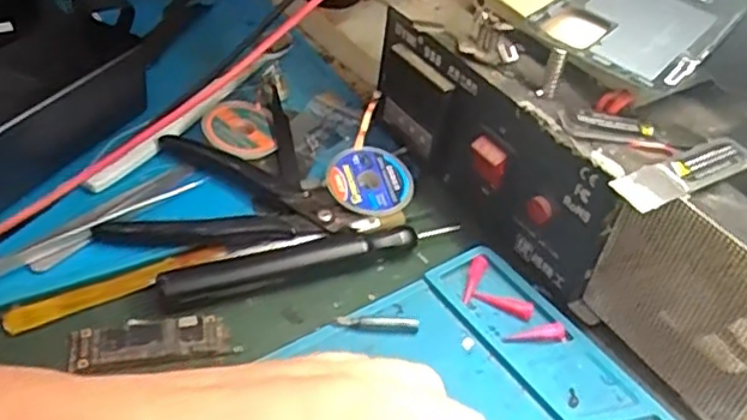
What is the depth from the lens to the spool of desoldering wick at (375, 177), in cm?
38.8
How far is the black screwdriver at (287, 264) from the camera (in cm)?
34.6
